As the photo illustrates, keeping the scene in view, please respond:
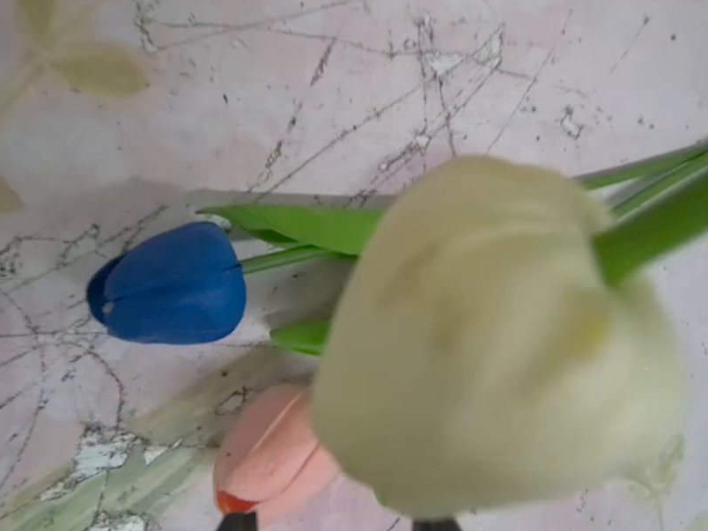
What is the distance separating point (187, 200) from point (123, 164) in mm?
23

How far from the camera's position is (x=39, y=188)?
18.0cm

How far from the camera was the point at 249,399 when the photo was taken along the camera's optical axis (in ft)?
0.68

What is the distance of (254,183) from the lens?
0.666 feet

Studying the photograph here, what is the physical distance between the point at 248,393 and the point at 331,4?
132 mm

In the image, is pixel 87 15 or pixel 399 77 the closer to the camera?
pixel 87 15

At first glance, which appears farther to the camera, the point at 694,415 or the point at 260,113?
the point at 694,415

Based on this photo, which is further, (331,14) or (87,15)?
(331,14)

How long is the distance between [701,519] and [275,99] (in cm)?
25.6

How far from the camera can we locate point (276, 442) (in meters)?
0.17

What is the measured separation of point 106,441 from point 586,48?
233mm

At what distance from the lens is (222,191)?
0.653 ft

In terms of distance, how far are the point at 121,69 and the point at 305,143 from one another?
65 millimetres

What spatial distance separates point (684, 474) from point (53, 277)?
0.27 metres

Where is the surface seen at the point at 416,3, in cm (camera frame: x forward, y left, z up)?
(22.0, -2.3, 9.4)

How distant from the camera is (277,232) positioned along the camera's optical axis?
7.77 inches

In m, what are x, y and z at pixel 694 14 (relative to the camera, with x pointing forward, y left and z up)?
(0.269, -0.156, 0.109)

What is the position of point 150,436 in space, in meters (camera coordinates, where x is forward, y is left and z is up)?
(0.196, 0.067, -0.051)

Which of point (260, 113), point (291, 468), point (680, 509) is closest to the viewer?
point (291, 468)

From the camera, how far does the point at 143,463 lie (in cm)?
19.6

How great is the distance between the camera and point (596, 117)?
25.2 centimetres

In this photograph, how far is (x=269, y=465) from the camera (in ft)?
0.56

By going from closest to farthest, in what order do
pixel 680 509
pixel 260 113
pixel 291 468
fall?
1. pixel 291 468
2. pixel 260 113
3. pixel 680 509
